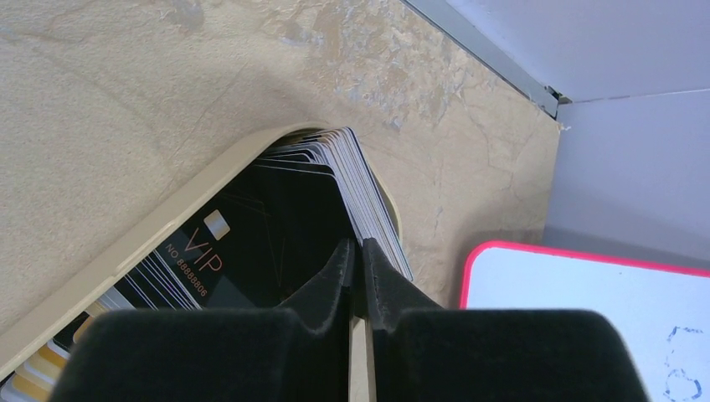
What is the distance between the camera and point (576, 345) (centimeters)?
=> 3.2 cm.
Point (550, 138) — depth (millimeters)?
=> Close to 408 mm.
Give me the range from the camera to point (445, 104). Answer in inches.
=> 11.1 in from the camera.
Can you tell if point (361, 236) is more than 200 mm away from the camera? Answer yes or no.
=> no
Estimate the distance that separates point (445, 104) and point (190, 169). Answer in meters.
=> Around 0.194 m, point to point.
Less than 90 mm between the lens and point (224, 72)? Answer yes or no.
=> no
